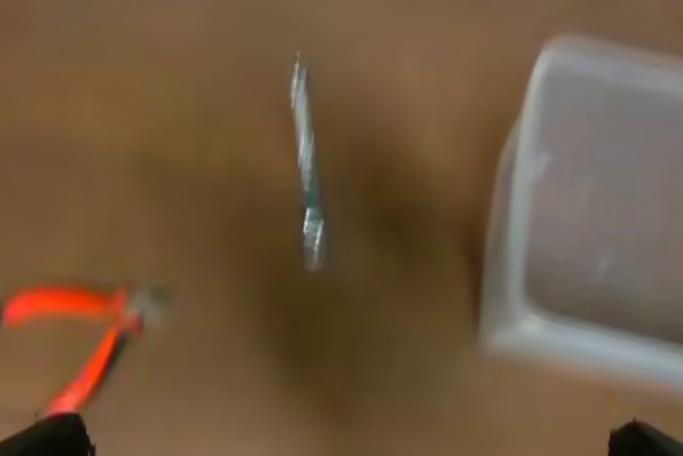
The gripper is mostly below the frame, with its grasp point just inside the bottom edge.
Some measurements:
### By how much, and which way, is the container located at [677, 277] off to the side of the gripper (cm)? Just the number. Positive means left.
-23.7

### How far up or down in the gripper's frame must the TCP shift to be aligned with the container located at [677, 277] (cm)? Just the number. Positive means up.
-10.8

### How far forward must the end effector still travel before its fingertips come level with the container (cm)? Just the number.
26.9

